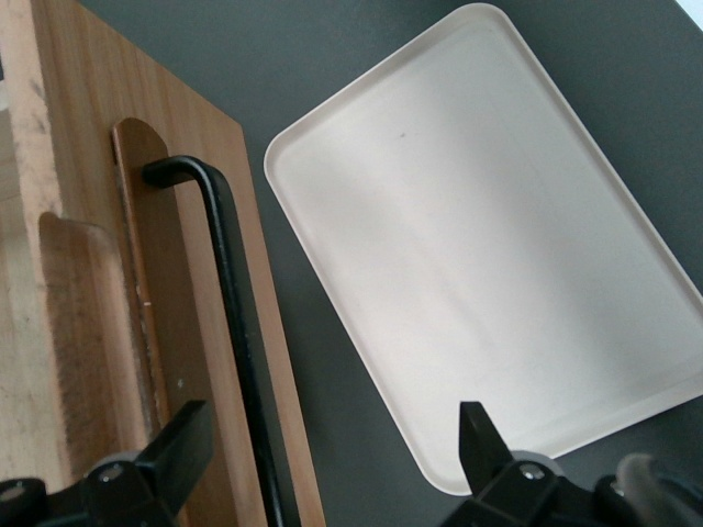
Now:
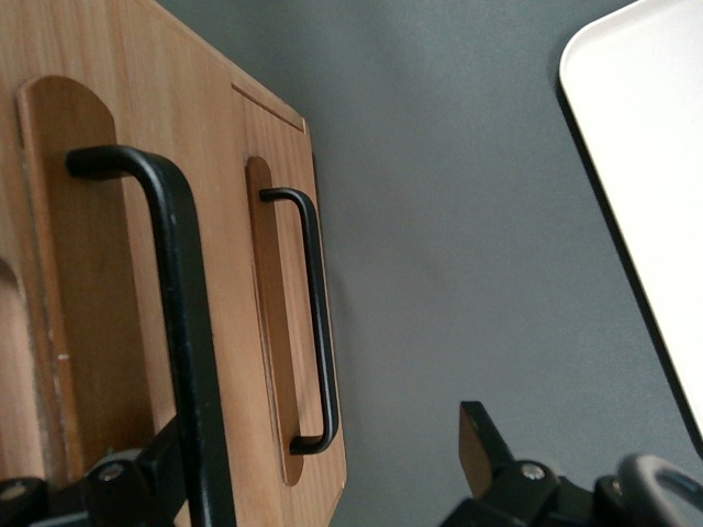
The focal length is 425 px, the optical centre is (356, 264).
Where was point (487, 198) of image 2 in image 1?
hidden
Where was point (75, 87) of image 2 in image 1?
moved
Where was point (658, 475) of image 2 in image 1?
on the gripper
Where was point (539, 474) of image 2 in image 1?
on the gripper
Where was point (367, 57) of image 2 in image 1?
hidden
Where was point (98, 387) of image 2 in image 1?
moved
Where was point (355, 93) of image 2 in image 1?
hidden
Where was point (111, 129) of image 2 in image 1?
moved
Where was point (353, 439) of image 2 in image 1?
hidden
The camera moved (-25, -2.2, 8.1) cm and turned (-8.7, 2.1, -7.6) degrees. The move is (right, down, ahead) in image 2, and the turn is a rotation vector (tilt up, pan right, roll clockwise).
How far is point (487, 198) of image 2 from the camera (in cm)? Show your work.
Match in image 1: hidden, so can't triangulate
Depth ≈ 35.7 cm
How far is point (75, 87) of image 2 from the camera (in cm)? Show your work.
Match in image 1: it moved, so can't triangulate
Depth ≈ 13.1 cm
